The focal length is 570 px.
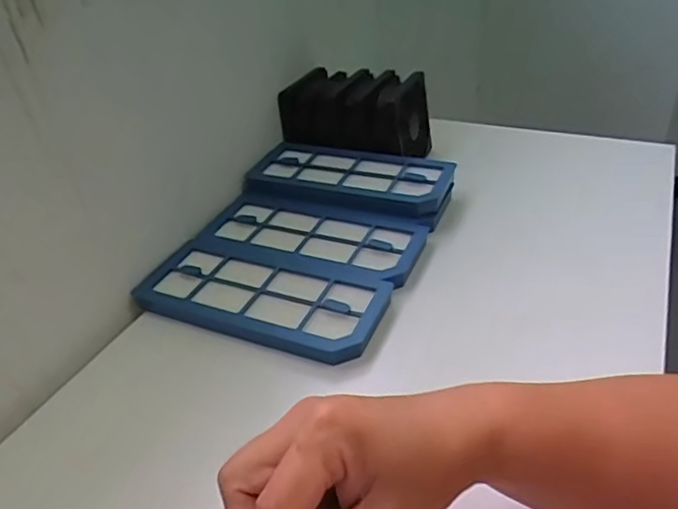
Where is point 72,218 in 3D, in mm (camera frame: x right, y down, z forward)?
(-197, -27, 417)

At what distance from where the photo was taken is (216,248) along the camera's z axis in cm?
52.8

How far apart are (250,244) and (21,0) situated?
0.842ft

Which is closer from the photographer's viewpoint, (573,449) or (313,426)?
(313,426)

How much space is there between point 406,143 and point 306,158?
0.377 feet

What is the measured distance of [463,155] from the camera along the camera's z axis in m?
0.787

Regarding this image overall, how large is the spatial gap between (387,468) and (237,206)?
16.38 inches

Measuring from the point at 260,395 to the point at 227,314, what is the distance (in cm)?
6.9

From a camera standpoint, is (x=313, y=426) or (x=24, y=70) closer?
(x=313, y=426)

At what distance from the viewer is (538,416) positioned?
10.13 inches

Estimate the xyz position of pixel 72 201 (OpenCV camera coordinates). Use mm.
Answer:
(-196, -39, 416)

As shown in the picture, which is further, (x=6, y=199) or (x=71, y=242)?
(x=71, y=242)

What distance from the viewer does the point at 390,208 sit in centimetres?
54.1

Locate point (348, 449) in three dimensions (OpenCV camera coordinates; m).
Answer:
(0.004, 0.075, 0.218)

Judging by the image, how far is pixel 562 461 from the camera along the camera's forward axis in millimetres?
256

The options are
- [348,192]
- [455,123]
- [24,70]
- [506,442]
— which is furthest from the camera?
[455,123]

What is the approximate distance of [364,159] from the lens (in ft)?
2.012

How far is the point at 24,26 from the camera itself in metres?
0.358

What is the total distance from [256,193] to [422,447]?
40.6 cm

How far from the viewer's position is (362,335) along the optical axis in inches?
16.42

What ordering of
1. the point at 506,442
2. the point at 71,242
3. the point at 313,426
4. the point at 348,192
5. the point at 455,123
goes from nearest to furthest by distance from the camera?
the point at 313,426
the point at 506,442
the point at 71,242
the point at 348,192
the point at 455,123

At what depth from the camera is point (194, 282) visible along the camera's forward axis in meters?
0.491

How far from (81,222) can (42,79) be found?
0.105 metres
